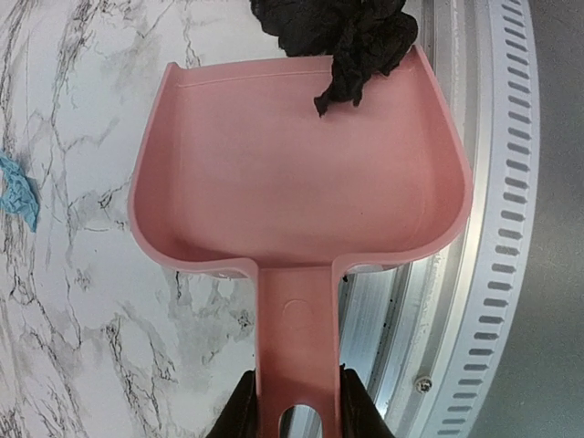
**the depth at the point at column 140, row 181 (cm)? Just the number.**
12.0

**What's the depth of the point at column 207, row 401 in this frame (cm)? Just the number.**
17.3

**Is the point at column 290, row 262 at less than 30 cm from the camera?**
Yes

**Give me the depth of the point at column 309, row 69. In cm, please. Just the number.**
15.5

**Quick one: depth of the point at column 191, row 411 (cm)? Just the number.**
17.4

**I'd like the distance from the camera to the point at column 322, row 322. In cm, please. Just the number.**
8.9

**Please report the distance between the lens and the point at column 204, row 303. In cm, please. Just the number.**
16.9

